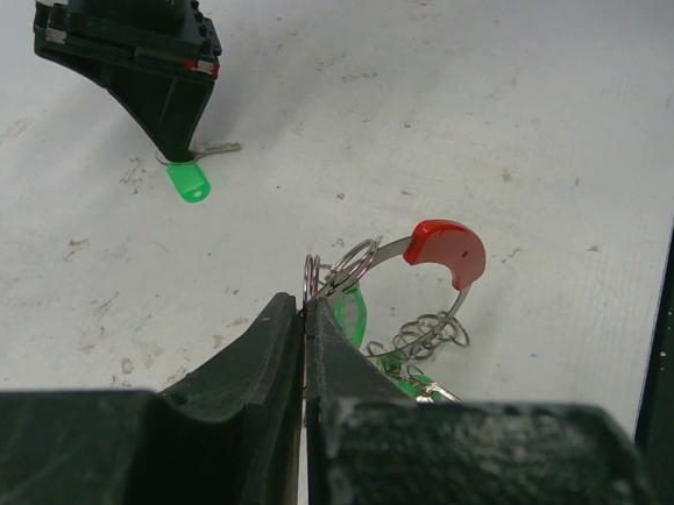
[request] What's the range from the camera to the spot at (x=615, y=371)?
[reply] roughly 10.2in
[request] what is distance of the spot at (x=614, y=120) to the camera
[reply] roughly 13.7in
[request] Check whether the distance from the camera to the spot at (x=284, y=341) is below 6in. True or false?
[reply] true
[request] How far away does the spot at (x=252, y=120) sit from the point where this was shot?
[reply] roughly 15.4in
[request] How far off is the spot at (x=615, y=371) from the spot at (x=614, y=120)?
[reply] roughly 7.1in
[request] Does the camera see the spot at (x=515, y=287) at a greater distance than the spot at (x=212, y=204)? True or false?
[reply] false
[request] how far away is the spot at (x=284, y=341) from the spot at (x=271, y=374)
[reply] roughly 0.7in
